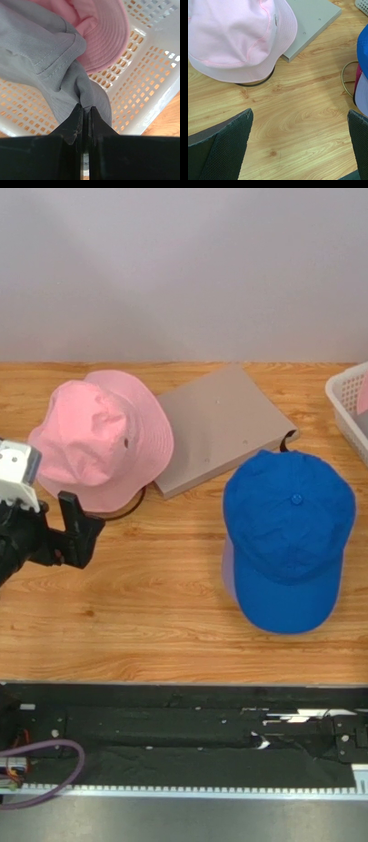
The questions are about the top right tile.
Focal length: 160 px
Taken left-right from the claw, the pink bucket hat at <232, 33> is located 4 inches to the left.
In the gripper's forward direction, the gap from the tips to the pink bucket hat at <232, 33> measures 5 inches.
